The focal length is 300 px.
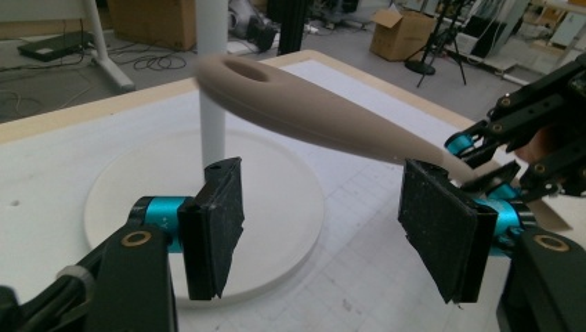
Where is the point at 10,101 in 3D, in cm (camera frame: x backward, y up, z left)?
(-139.6, 30.1, 132.4)

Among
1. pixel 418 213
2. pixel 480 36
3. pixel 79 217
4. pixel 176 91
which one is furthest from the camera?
pixel 480 36

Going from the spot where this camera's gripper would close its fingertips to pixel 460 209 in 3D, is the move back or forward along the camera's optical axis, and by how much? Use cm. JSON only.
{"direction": "back", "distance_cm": 4.2}

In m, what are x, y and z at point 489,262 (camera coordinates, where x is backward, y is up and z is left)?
(-0.281, -0.091, -0.186)

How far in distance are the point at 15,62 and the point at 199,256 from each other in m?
2.273

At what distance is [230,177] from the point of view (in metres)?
0.091

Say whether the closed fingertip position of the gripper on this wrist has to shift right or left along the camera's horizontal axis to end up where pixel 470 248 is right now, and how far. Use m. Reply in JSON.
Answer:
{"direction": "right", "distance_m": 0.032}

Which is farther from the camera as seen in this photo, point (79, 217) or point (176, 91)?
point (176, 91)

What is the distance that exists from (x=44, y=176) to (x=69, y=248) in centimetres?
9.4

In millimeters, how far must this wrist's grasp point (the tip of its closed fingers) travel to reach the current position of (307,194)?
185

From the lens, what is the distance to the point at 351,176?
0.347 metres

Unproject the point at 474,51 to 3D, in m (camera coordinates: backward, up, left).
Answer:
(-3.053, 1.170, -1.861)

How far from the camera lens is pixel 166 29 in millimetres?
2057

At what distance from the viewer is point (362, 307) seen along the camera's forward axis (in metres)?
0.228

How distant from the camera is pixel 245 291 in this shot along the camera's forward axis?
0.213 m

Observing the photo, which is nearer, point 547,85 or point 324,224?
point 547,85

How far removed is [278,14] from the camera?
3.073 metres

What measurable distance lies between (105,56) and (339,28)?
7.828ft

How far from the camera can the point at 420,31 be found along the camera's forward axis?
8.781 ft

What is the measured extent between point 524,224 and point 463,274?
2.0 cm

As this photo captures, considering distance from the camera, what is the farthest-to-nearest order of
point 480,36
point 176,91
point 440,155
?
1. point 480,36
2. point 176,91
3. point 440,155

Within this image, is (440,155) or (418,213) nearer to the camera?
(418,213)

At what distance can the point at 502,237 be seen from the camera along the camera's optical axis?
0.074m

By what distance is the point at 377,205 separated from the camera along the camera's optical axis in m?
0.317

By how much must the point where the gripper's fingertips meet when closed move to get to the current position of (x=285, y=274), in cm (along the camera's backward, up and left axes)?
(-11.7, -7.6, 1.6)

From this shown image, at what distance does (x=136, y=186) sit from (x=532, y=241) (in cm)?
28.2

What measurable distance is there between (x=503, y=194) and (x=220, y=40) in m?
0.201
